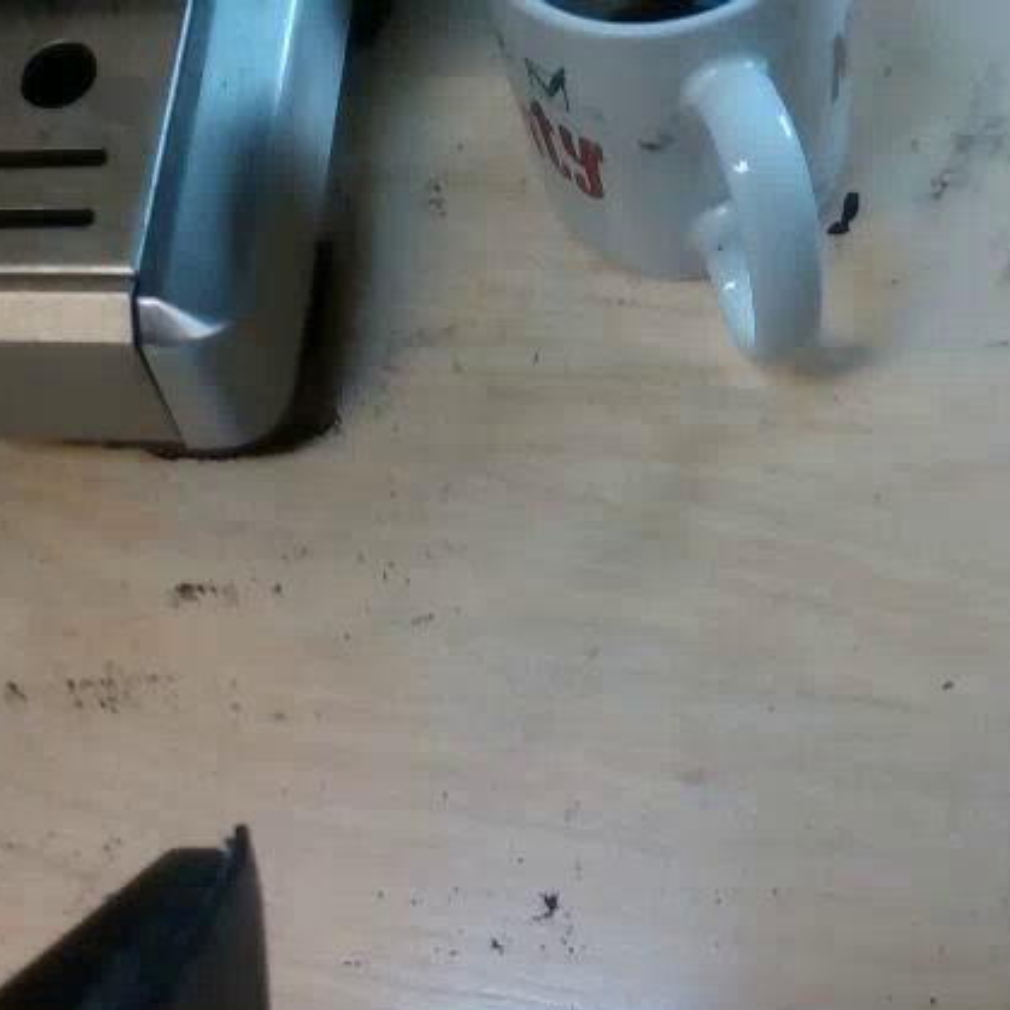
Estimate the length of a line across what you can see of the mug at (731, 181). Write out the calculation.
Actual span ≈ 7.8 cm
Edge pixels: (548, 181), (842, 181)
Apparent span = 842 - 548 = 294 px
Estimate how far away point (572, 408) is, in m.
0.379
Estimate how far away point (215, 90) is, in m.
0.354
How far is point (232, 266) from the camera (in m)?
0.344
